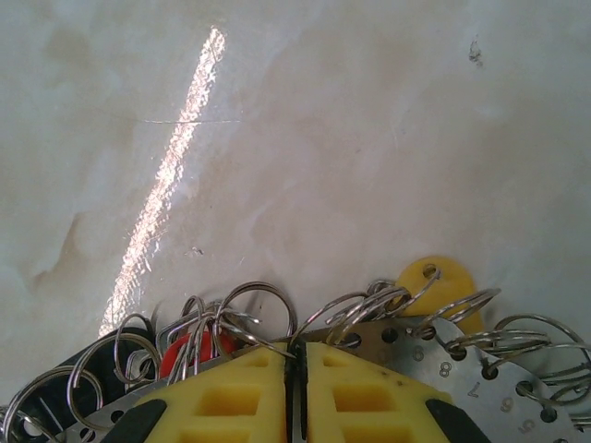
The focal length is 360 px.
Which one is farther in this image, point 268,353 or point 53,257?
point 53,257

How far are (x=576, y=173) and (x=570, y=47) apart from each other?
3.3 cm

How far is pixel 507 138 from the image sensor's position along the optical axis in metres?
0.097

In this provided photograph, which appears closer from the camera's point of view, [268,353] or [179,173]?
[268,353]

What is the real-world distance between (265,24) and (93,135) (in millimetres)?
59

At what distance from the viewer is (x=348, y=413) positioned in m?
0.061

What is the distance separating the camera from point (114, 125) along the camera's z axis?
105 millimetres

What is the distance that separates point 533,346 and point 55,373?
0.131 m

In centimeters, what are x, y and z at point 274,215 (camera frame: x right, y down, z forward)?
(-0.6, -0.3, 10.2)

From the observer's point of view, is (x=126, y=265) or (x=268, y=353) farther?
(x=126, y=265)

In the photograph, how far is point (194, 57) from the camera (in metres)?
0.103

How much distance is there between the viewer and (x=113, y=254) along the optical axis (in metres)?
0.106

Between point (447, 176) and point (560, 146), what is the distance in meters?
0.031

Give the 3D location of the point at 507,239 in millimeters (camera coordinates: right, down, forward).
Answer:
(57, 4, 98)

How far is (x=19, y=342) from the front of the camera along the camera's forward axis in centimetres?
10.8

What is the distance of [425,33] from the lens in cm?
9.8

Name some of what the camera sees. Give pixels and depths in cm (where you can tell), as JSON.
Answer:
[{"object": "red tag", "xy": [172, 354], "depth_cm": 10.0}, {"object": "keyring", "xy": [490, 348]}, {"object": "yellow tag", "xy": [434, 281], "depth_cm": 9.8}]

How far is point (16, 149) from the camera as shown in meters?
0.107
